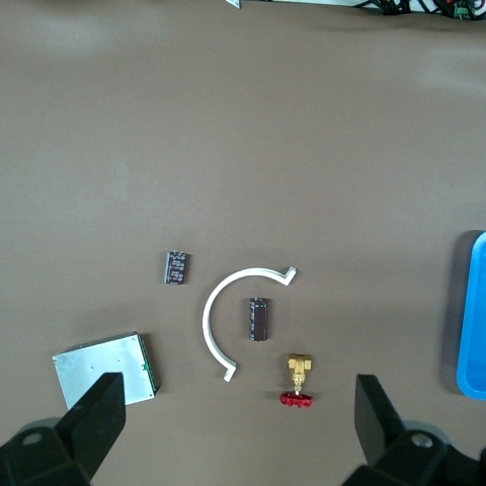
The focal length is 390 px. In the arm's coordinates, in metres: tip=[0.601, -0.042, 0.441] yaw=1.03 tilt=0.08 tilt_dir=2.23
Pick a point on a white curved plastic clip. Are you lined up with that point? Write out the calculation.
White curved plastic clip: at (251, 272)
Where the gripper would land: (250, 283)
Gap right in the picture ≈ 0.003 m
Gap up in the picture ≈ 0.018 m
Picture right, in the arm's axes = (cos(yaw), sin(yaw)) = (cos(1.03), sin(1.03)) = (0.515, 0.857)
Picture up, in the arm's axes = (-sin(yaw), cos(yaw)) = (-0.857, 0.515)
Move = gap right * picture right + gap up * picture up = 0.003 * (0.515, 0.857) + 0.018 * (-0.857, 0.515) = (-0.014, 0.012) m
New position = tip + move = (0.601, -0.042) + (-0.014, 0.012) = (0.587, -0.030) m
Distance to move = sqrt((-0.014)^2 + 0.012^2) = 0.018 m
Lined up (within 0.02 m)? 0.018 < 0.02, so yes
